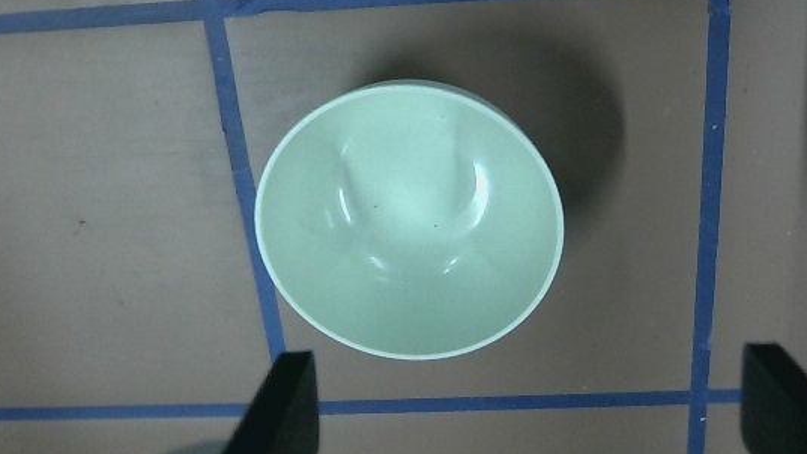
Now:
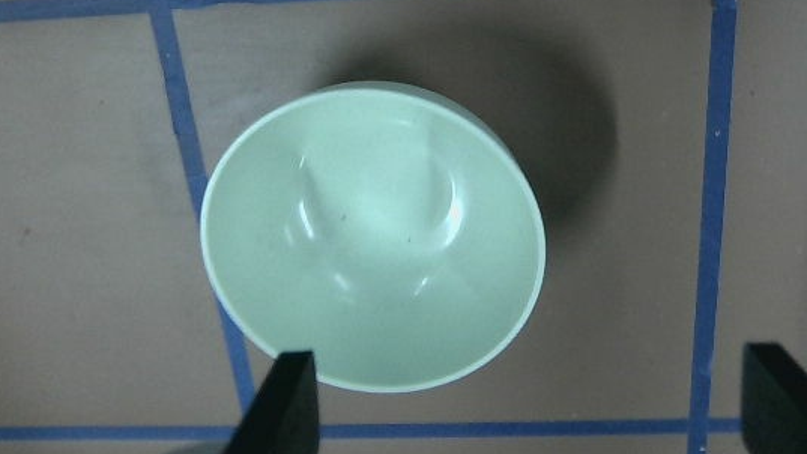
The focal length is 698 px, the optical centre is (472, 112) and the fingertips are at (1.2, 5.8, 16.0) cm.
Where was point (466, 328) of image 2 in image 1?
[489, 303]
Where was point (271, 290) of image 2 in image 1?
[313, 270]
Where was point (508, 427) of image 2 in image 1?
[525, 400]
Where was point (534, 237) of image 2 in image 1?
[553, 220]
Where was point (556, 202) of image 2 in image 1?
[571, 190]
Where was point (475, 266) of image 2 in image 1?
[497, 248]
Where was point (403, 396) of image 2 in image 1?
[430, 363]
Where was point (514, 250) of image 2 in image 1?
[534, 233]
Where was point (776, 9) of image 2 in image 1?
[765, 15]
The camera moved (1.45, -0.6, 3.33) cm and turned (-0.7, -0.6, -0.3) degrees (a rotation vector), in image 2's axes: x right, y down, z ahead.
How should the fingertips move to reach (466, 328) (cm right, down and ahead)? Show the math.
In image 1: (489, 303)
Lens distortion: small
Corrected for the turn = (489, 303) rotated by (0.7, 0.6, 0.3) degrees = (495, 294)
Parallax in y = 294 - 328 = -34 px
Pixels from centre = 294 - 112 = 182 px
Depth = (focal length × move down - pixels from centre × move ahead) / parallax = (698 × (-0.6) - 182 × 3.33) / (-34) = (-418.8 - 606.06) / (-34) = -1024.86 / (-34) = 30.1 cm
Right of the camera = (x - centre x) × depth / focal length = (466 - 472) × 30.1 / 698 = -0.3 cm
Down from the camera = (y - centre y) × depth / focal length = (328 - 112) × 30.1 / 698 = 9.3 cm
From the fingertips = (right, down, depth) - fingertips = (-0.3, 9.3, 30.1) - (1.2, 5.8, 16.0) = (-1.5, 3.5, 14.1) cm
Between the fingers? no
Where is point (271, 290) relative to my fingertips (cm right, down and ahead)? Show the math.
In image 1: (313, 270)
Lens distortion: small
Corrected for the turn = (313, 270) rotated by (0.7, 0.6, 0.3) degrees = (320, 260)
Parallax in x = 320 - 271 = 49 px
Pixels from centre = 320 - 472 = -152 px
Depth = (focal length × move right - pixels from centre × move ahead) / parallax = (698 × 1.45 - (-152) × 3.33) / 49 = (1012.1 - (-506.16)) / 49 = 1518.26 / 49 = 31.0 cm
Right of the camera = (x - centre x) × depth / focal length = (271 - 472) × 31.0 / 698 = -8.9 cm
Down from the camera = (y - centre y) × depth / focal length = (290 - 112) × 31.0 / 698 = 7.9 cm
From the fingertips = (right, down, depth) - fingertips = (-8.9, 7.9, 31.0) - (1.2, 5.8, 16.0) = (-10.1, 2.1, 15.0) cm
Between the fingers? no
